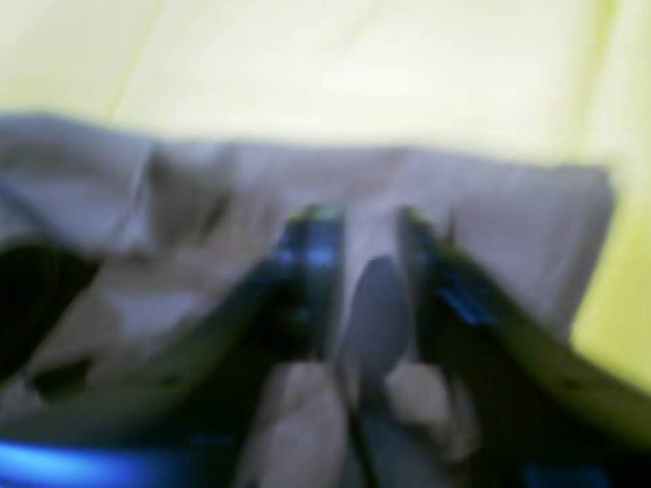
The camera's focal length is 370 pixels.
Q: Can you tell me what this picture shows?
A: A blurry close-up of a robot gripper's two dark fingers over a crumpled grey cloth lying on a pale yellow surface.
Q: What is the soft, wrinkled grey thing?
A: a piece of cloth
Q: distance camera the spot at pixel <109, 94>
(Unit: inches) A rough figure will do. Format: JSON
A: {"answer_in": 9}
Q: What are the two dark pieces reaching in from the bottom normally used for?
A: gripping and picking things up
